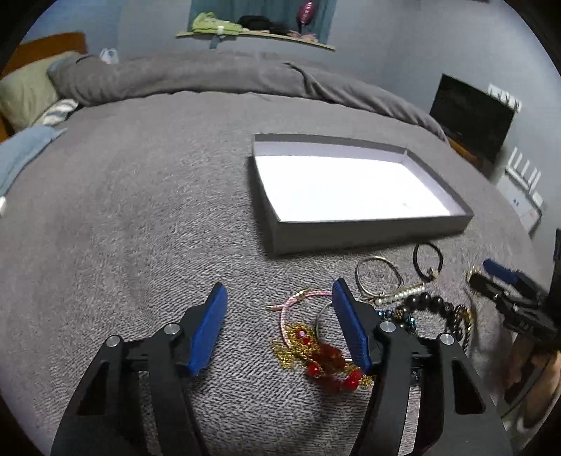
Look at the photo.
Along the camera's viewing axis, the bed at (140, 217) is 0.19 meters out.
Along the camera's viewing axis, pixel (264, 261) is 0.17 meters out.
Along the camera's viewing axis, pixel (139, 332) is 0.11 meters out.
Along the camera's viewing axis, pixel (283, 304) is 0.15 meters out.
